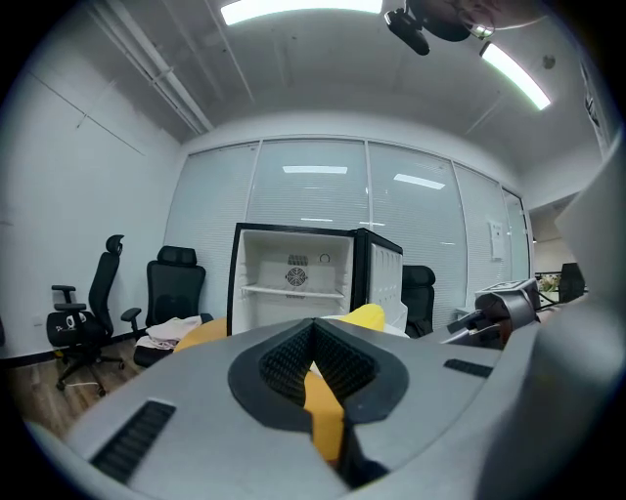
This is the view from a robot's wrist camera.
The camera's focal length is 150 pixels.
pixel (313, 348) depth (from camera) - 0.098 meters
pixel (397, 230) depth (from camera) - 1.136 meters
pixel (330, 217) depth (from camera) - 1.185 meters
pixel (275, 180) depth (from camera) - 1.264 meters
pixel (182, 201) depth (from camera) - 1.301 meters
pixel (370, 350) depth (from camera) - 0.061 meters
